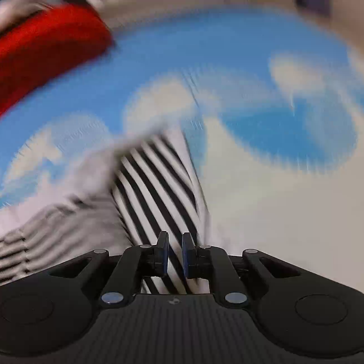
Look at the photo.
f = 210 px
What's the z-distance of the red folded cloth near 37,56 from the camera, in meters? Close to 0.435 meters.
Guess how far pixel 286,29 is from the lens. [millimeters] 531 millimeters.
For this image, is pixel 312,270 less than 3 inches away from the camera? No.
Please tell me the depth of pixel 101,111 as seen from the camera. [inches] I'd say 15.2 inches.
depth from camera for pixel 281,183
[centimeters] 23.4 centimeters, roughly.
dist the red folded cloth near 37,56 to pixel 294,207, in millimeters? About 729 millimeters apart.
